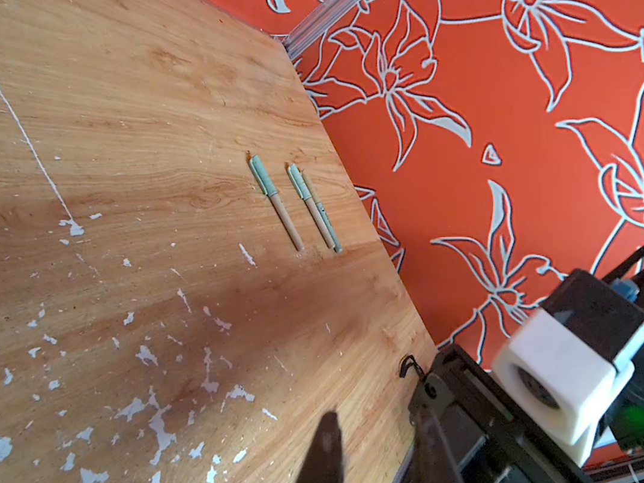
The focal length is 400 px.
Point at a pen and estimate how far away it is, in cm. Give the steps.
Pixel: (254, 162)
Edge pixels: (252, 158), (302, 249)
Apparent size = sqrt((302 - 252)^2 + (249 - 158)^2) = 104 px
Real size ≈ 13.5 cm
Depth = focal length * real size / apparent size = 400 * 13.5 / 104 = 51.9 cm
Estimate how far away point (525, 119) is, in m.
0.768
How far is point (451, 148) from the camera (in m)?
0.824
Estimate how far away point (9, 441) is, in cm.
22.5
